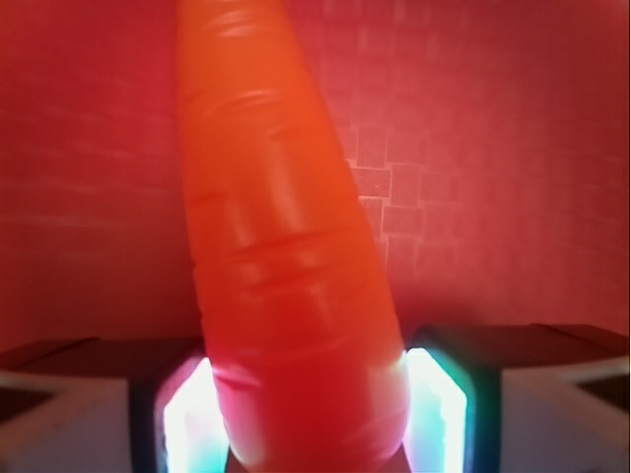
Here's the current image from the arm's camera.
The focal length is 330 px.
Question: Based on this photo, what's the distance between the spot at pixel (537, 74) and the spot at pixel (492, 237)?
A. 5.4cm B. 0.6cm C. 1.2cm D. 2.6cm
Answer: A

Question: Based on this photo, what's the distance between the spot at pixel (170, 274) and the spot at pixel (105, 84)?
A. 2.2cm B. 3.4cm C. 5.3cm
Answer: C

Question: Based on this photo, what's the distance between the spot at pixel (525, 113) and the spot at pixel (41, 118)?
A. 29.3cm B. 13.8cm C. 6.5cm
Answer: B

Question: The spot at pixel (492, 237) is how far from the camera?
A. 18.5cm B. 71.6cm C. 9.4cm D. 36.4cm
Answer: C

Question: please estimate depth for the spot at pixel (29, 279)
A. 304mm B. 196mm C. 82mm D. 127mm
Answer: C

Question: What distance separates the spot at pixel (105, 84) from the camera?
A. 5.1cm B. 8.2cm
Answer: B

